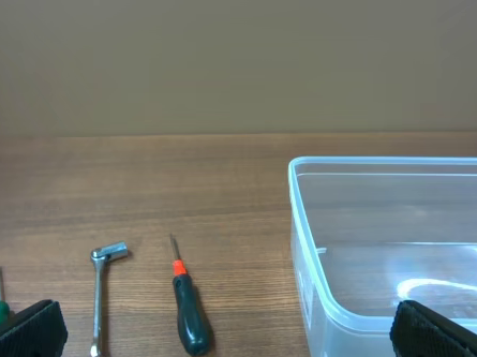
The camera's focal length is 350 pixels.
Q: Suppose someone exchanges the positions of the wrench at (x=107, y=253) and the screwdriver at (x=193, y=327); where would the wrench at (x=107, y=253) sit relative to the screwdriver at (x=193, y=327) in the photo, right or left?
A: right
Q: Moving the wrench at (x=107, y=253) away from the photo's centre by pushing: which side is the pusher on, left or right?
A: right
